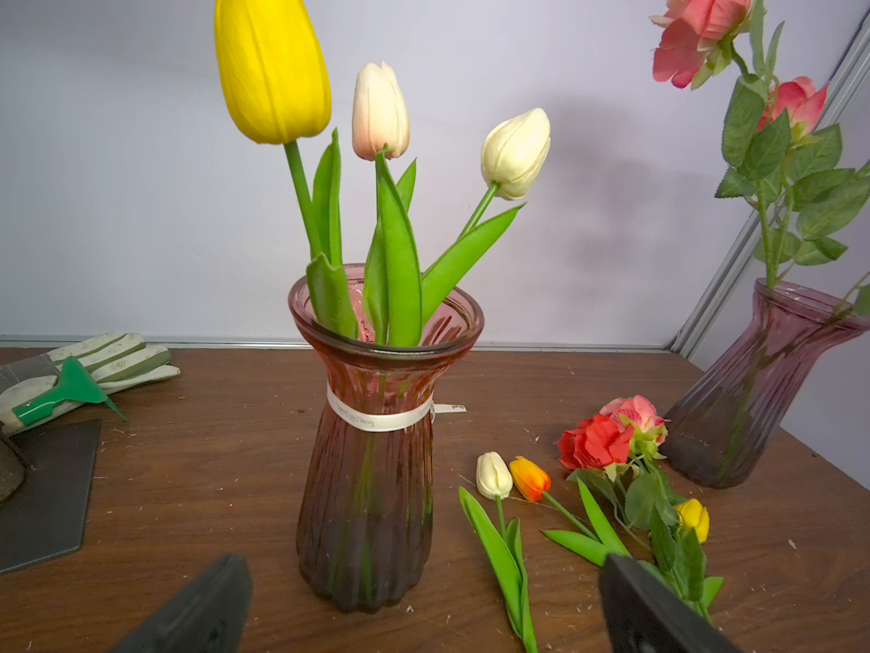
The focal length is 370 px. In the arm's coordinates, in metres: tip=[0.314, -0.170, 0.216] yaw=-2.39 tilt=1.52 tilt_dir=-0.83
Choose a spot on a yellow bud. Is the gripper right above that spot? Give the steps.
Yellow bud: pixel (269, 50)
Where the gripper would land: below the picture
Offset right in the picture ≈ -0.064 m
Offset up in the picture ≈ 0.079 m
Picture right, in the arm's axes = (cos(yaw), sin(yaw)) = (cos(-2.39), sin(-2.39)) = (-0.731, -0.683)
Picture up, in the arm's axes = (-sin(yaw), cos(yaw)) = (0.683, -0.731)
Move = offset right × picture right + offset up × picture up = -0.064 × (-0.731, -0.683) + 0.079 × (0.683, -0.731) = (0.101, -0.014) m
Target = tip + move = (0.314, -0.170) + (0.101, -0.014) = (0.415, -0.184) m
Distance to move = √(0.101² + (-0.014)²) = 0.102 m
Lined up (within 0.02 m)? 0.102 ≥ 0.02, so no
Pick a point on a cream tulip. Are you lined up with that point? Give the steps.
Cream tulip: pixel (515, 148)
Where the gripper would land: below the picture
Offset right in the picture ≈ 0.036 m
Offset up in the picture ≈ 0.161 m
Picture right, in the arm's axes = (cos(yaw), sin(yaw)) = (cos(-2.39), sin(-2.39)) = (-0.731, -0.683)
Picture up, in the arm's axes = (-sin(yaw), cos(yaw)) = (0.683, -0.731)
Move = offset right × picture right + offset up × picture up = 0.036 × (-0.731, -0.683) + 0.161 × (0.683, -0.731) = (0.084, -0.142) m
Target = tip + move = (0.314, -0.170) + (0.084, -0.142) = (0.398, -0.312) m
Distance to move = √(0.084² + (-0.142)²) = 0.165 m
Lined up (within 0.02 m)? 0.165 ≥ 0.02, so no
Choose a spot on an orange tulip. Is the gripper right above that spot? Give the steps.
Orange tulip: pixel (530, 477)
Where the gripper would land: below the picture
Offset right in the picture ≈ 0.146 m
Offset up in the picture ≈ 0.207 m
Picture right, in the arm's axes = (cos(yaw), sin(yaw)) = (cos(-2.39), sin(-2.39)) = (-0.731, -0.683)
Picture up, in the arm's axes = (-sin(yaw), cos(yaw)) = (0.683, -0.731)
Move = offset right × picture right + offset up × picture up = 0.146 × (-0.731, -0.683) + 0.207 × (0.683, -0.731) = (0.035, -0.251) m
Target = tip + move = (0.314, -0.170) + (0.035, -0.251) = (0.349, -0.421) m
Distance to move = √(0.035² + (-0.251)²) = 0.253 m
Lined up (within 0.02 m)? 0.253 ≥ 0.02, so no
